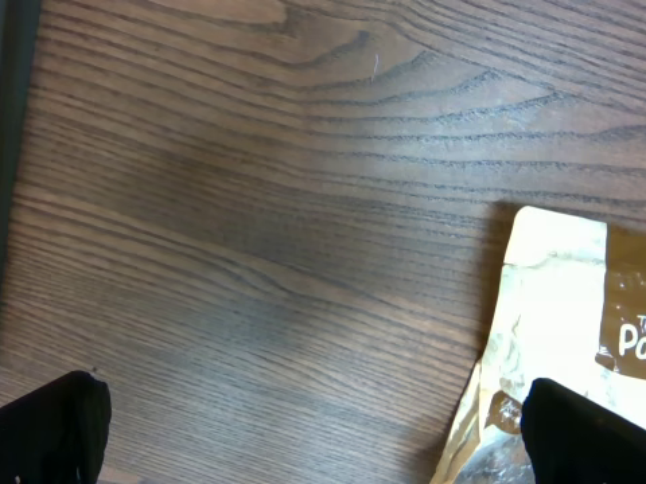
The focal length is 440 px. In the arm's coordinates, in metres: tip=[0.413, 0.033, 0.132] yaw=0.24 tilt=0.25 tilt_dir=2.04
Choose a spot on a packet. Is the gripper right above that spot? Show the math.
Packet: at (613, 323)
Going straight down, the gripper lands at: (326, 251)
Gap right in the image ~ 0.129 m
Gap up in the image ~ -0.021 m
Image right, in the arm's axes = (cos(yaw), sin(yaw)) = (cos(0.24), sin(0.24)) = (0.971, 0.238)
Image up, in the arm's axes = (-sin(yaw), cos(yaw)) = (-0.238, 0.971)
Move = gap right * image right + gap up * image up = 0.129 * (0.971, 0.238) + (-0.021) * (-0.238, 0.971) = (0.130, 0.010) m
New position = tip + move = (0.413, 0.033) + (0.130, 0.010) = (0.543, 0.043) m
Length of the move = sqrt(0.130**2 + 0.010**2) = 0.130 m
Lined up (within 0.02 m)? 0.130 >= 0.02, so no
